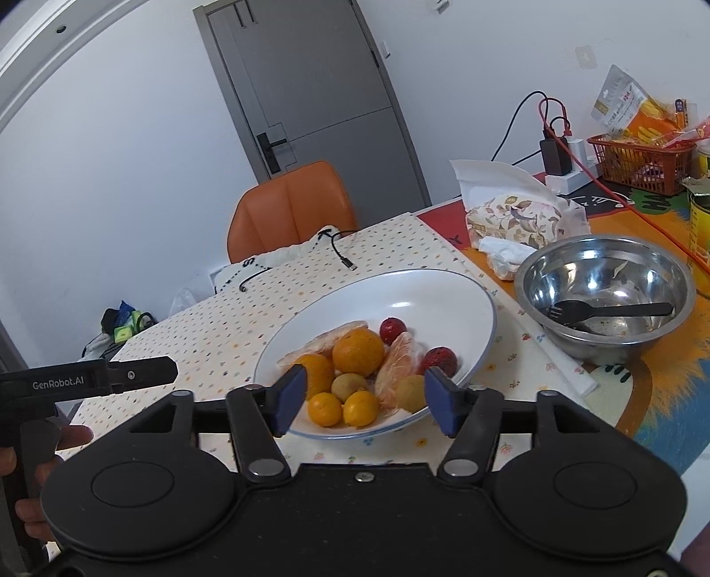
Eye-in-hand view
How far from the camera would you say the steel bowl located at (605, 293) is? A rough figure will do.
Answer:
approximately 22 cm
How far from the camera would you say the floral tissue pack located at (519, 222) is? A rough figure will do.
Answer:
approximately 33 cm
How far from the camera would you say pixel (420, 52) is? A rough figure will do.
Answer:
approximately 112 cm
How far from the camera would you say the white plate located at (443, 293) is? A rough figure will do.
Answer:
approximately 30 cm
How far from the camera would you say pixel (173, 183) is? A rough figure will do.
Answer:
approximately 157 cm
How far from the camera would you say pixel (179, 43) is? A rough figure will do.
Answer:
approximately 124 cm
